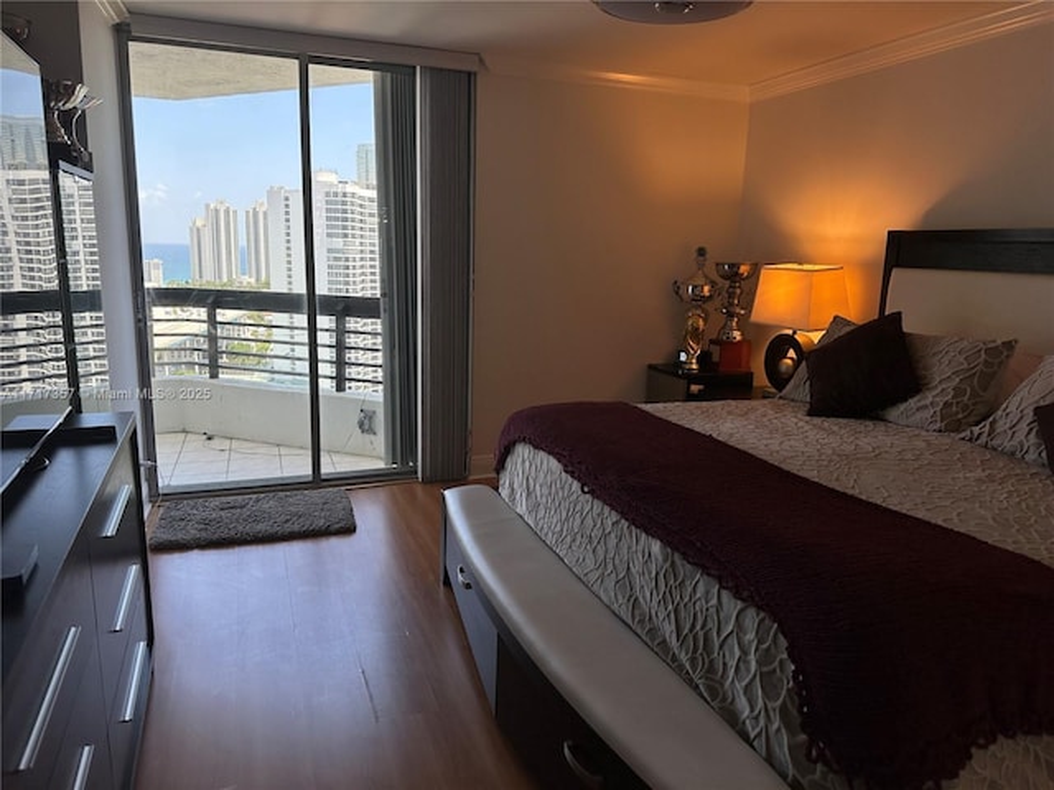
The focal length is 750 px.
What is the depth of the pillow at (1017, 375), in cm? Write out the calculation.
Edge pixels: (1037, 352), (996, 406)
Physical span ≈ 25.4 cm
Span in the image = √((1037 - 996)² + (406 - 352)²) = 68 px
Depth = focal length × physical span / span in the image = 750 × 25.4 / 68 = 280.1 cm
